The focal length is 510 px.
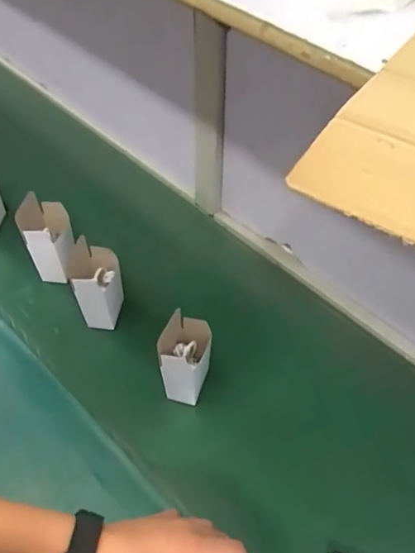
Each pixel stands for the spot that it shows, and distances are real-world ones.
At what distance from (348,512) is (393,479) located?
84 mm

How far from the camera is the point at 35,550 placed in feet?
1.173

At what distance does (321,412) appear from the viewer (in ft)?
2.521

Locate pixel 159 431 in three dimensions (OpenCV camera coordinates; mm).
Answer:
(-75, 242, 740)

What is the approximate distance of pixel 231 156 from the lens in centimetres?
85.4

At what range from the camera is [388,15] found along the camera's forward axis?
433 mm

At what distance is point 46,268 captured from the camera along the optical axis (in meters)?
0.839

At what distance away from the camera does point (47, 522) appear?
0.368 m

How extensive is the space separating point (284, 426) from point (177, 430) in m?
0.169

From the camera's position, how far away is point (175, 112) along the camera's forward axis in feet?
5.360

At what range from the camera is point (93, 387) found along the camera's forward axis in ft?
2.490

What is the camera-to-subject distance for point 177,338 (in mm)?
673

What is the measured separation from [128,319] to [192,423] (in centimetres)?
19.3

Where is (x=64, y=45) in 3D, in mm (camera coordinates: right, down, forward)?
(-395, -605, 1476)

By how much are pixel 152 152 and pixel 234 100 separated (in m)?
0.915

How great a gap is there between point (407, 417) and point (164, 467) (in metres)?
0.367

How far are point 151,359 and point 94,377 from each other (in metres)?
0.093

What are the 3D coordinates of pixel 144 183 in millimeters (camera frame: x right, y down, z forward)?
(-125, -165, 1004)
